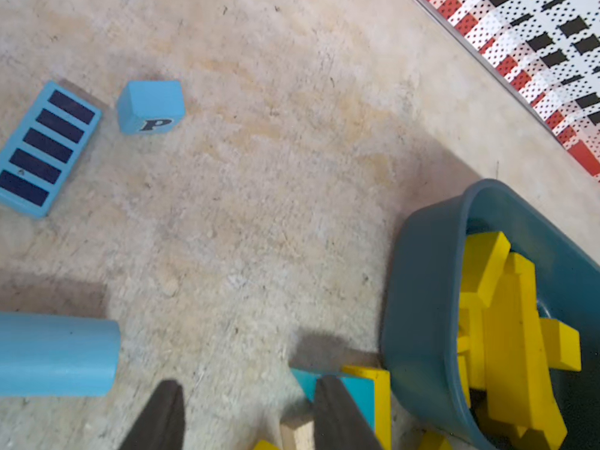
[request] If I put my fingers on the right side of the blue cylinder seen at (x=32, y=354), from the camera's view, are they between the blue cylinder seen at (x=32, y=354) and the blue cube seen at (x=152, y=105)?
[reply] yes
[request] Would turning the camera right swing it toward or away from the blue cube seen at (x=152, y=105)?
[reply] away from
